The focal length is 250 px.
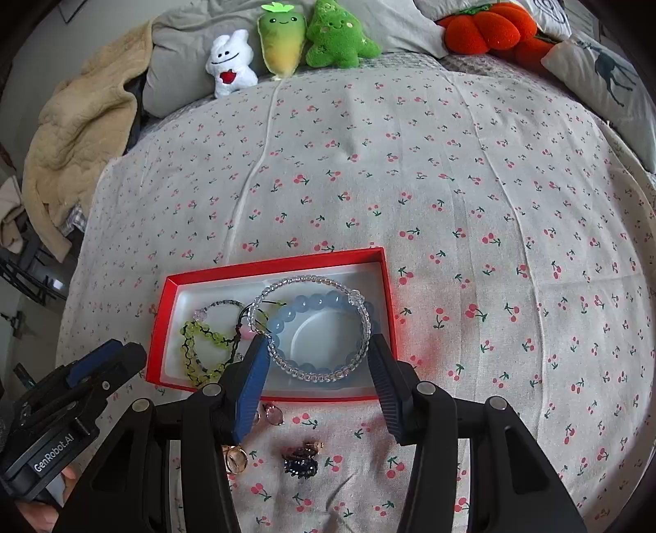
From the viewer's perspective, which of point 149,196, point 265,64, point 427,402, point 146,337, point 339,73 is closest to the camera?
point 427,402

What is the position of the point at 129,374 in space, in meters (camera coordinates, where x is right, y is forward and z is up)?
(-0.124, 0.120, -0.063)

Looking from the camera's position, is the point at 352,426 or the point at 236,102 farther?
the point at 236,102

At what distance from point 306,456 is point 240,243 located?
0.21m

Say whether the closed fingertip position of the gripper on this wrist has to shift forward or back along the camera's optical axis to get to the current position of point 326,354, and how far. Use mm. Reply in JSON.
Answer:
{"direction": "forward", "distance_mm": 26}

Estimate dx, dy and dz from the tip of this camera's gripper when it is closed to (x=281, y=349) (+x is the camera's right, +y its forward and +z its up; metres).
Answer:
(-0.027, 0.030, -0.010)

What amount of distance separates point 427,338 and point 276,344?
109 mm

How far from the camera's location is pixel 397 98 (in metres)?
0.28

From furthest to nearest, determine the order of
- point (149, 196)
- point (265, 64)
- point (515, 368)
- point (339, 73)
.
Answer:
point (265, 64) > point (149, 196) > point (339, 73) > point (515, 368)

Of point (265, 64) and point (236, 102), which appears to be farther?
point (265, 64)

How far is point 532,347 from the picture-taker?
5.52 inches

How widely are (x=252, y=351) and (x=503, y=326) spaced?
0.18 m

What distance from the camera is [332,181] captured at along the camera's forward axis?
251mm

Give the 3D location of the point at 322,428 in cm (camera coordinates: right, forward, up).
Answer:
(0.1, 16.4, -11.3)

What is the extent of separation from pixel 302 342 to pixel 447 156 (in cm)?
26.3

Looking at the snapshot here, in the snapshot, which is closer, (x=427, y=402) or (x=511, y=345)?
(x=427, y=402)

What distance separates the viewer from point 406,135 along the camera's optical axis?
27.1 centimetres

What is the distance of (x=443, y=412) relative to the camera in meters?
0.06

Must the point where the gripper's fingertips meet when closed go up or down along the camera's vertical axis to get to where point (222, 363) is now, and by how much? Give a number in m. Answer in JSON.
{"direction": "down", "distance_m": 0.025}

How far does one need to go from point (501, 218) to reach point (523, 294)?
78 millimetres

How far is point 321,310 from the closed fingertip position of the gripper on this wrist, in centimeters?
4.3

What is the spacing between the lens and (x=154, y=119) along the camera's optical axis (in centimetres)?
64.8

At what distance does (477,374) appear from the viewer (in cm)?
14.7

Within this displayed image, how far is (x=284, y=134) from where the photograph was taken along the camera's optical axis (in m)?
0.32

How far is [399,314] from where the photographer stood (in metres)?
0.19

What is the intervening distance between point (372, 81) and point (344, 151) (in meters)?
0.16

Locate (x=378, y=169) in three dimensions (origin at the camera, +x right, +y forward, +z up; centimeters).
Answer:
(6.1, 24.9, 11.6)
